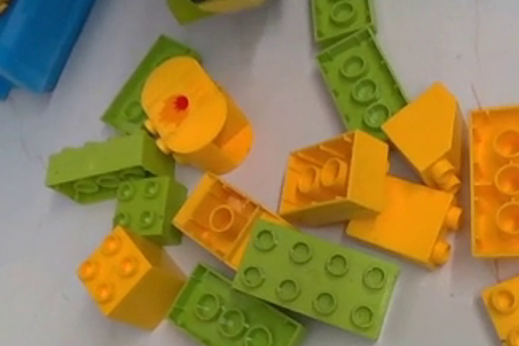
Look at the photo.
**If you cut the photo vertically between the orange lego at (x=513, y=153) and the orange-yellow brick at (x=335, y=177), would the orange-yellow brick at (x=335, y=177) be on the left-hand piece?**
yes

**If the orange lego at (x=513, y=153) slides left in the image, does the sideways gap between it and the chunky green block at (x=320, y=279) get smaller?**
yes

